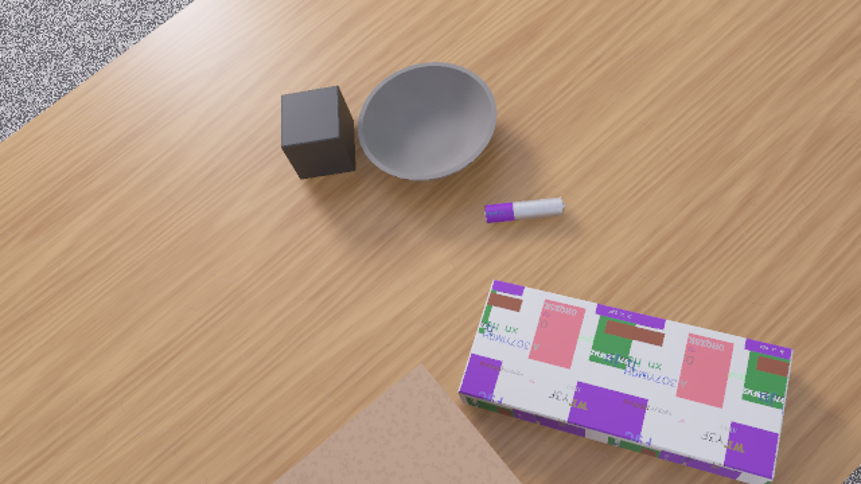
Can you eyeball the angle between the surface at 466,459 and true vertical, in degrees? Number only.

90

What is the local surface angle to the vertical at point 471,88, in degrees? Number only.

31

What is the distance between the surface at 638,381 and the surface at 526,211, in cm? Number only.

11.7

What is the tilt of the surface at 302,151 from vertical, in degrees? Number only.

1

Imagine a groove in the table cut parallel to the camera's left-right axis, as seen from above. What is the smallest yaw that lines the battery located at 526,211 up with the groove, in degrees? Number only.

2

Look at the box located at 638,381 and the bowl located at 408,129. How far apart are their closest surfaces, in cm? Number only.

7.1

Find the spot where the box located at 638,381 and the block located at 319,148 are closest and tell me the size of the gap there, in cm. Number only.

12.2

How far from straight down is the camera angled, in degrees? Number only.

28

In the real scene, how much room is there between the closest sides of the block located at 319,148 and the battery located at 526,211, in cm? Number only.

8.8

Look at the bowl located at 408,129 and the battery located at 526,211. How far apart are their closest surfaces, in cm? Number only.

2.5

